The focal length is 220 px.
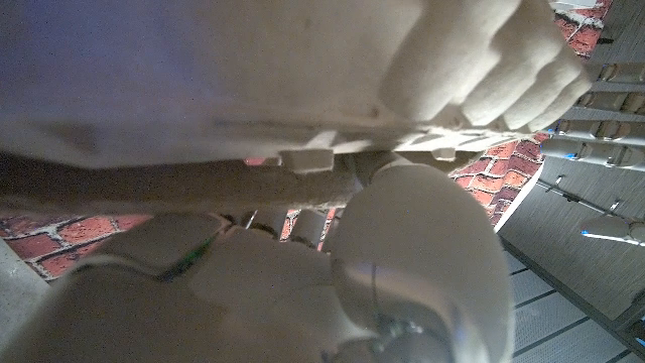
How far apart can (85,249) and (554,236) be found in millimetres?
2727

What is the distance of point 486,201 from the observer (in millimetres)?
984

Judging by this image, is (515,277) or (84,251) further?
(515,277)

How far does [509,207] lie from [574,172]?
106.0cm

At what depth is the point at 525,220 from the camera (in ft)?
6.395

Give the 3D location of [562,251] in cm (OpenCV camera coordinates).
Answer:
(186.5, 45.3, 176.9)

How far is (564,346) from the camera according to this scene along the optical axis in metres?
1.570

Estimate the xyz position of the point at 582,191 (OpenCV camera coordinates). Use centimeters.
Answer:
(180.1, 1.1, 158.0)

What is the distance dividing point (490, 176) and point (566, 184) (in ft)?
4.333

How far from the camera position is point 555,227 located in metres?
1.765

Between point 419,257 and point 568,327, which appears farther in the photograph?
point 568,327

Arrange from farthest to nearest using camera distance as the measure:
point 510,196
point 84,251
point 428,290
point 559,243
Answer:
point 559,243 → point 510,196 → point 84,251 → point 428,290

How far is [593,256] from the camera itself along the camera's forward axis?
161.4 cm

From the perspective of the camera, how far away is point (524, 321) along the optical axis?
168.3 cm

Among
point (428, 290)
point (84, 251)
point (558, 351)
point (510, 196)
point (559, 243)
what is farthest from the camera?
point (559, 243)

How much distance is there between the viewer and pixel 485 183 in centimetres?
92.0

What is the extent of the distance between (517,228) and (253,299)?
2647 mm

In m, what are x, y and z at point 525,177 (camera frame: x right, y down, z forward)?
(0.858, -0.046, 0.966)

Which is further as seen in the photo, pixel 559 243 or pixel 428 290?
pixel 559 243

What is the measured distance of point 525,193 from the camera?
102.2cm

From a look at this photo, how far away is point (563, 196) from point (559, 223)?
0.210 meters

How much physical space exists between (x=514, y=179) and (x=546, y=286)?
158.8cm

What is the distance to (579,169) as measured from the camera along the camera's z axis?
5.129 feet
